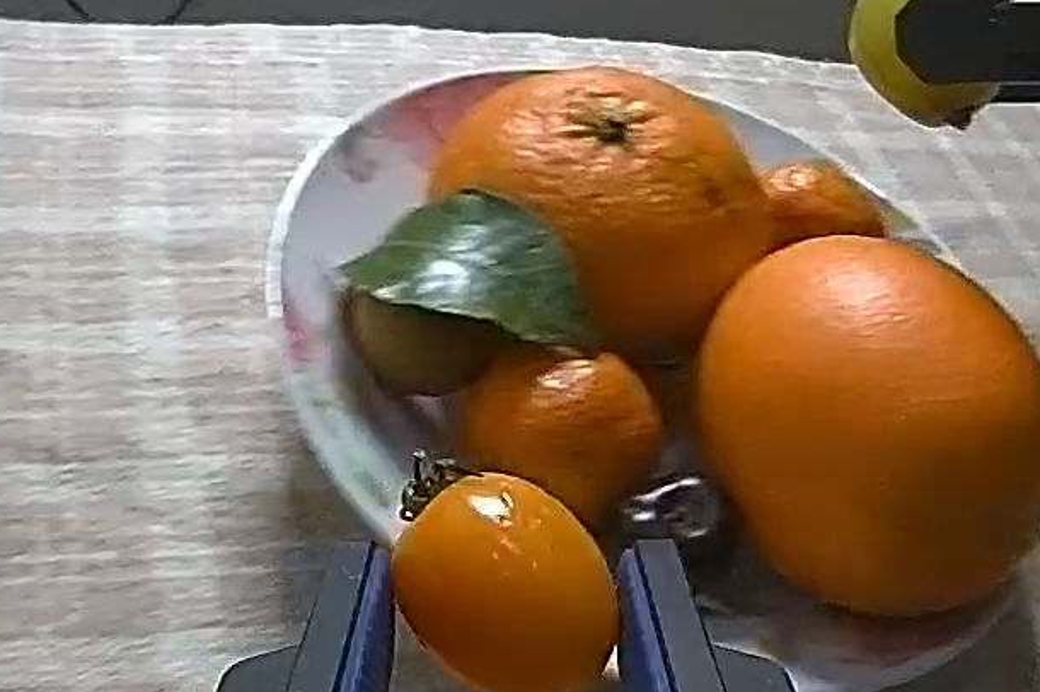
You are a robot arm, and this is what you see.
[request] If the robot must leave behind whichever item appears nearer the top of the photo, which of the small orange tomato near (510, 595) or the green leaf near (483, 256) does it take?
[reply] the small orange tomato
[request] If this photo were turned upside down, which would then appear higher in it: the small orange tomato near (510, 595) or the green leaf?
[reply] the small orange tomato
